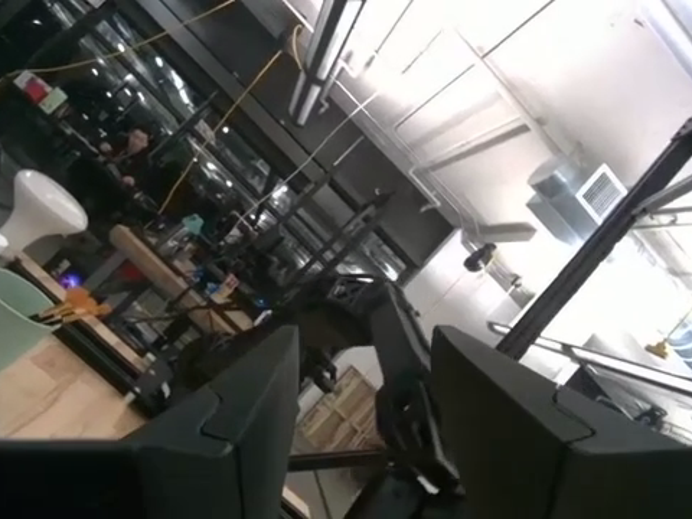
- Find the depth of point (111, 54). A rough figure will do.
- 415 centimetres
- what depth is point (410, 208) at
A rough figure will do.
- 482 centimetres
- Find the distance between point (526, 103) and the camera. A rough figure will do.
- 288 centimetres
